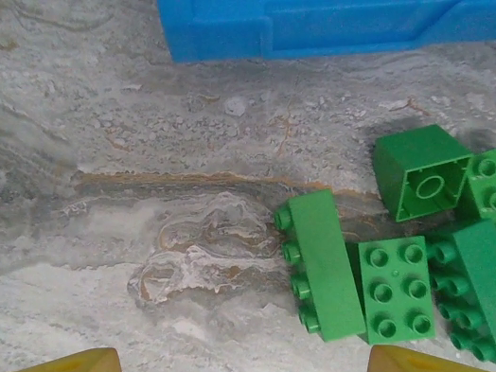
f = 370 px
To back off from the green brick at (x=480, y=298), should the gripper head right or left in the camera's view? left
To drag the green lego at (x=420, y=163) toward the middle of the image, which side of it do you hold, left or right? left
If this photo were flipped horizontally, would the green lego at (x=420, y=163) appear on the left or right side of the gripper? left
Rotating the picture 90 degrees counterclockwise, which would sit farther left, the green brick at (x=480, y=298) or the green lego at (x=420, y=163)? the green lego
If the gripper ignored the item closer to the image's top edge, which of the green brick at (x=480, y=298) or the green lego at (x=420, y=163) would it pick? the green brick
